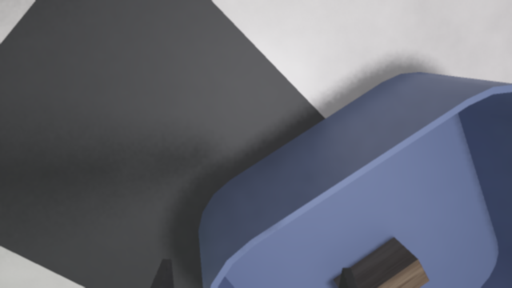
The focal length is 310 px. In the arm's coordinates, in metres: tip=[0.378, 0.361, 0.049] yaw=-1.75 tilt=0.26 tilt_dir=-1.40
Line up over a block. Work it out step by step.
Block: at (389, 268)
Where the gripper would land: (221, 165)
Error right in the picture ≈ 0.154 m
Error up in the picture ≈ -0.099 m
Picture right, in the arm's axes = (cos(yaw), sin(yaw)) = (cos(-1.75), sin(-1.75)) = (-0.178, -0.984)
Picture up, in the arm's axes = (-sin(yaw), cos(yaw)) = (0.984, -0.178)
Move = error right × picture right + error up × picture up = 0.154 × (-0.178, -0.984) + (-0.099) × (0.984, -0.178) = (-0.125, -0.134) m
Target = tip + move = (0.378, 0.361) + (-0.125, -0.134) = (0.253, 0.227) m
Length of the move = √((-0.125)² + (-0.134)²) = 0.183 m
Already lined up (within 0.02 m)? 0.183 ≥ 0.02, so no
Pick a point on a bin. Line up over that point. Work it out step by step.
Bin: at (397, 198)
Where the gripper would land: (221, 165)
Error right in the picture ≈ 0.170 m
Error up in the picture ≈ -0.042 m
Picture right, in the arm's axes = (cos(yaw), sin(yaw)) = (cos(-1.75), sin(-1.75)) = (-0.178, -0.984)
Picture up, in the arm's axes = (-sin(yaw), cos(yaw)) = (0.984, -0.178)
Move = error right × picture right + error up × picture up = 0.170 × (-0.178, -0.984) + (-0.042) × (0.984, -0.178) = (-0.072, -0.160) m
Target = tip + move = (0.378, 0.361) + (-0.072, -0.160) = (0.306, 0.201) m
Length of the move = √((-0.072)² + (-0.160)²) = 0.175 m
Already lined up (within 0.02 m)? 0.175 ≥ 0.02, so no
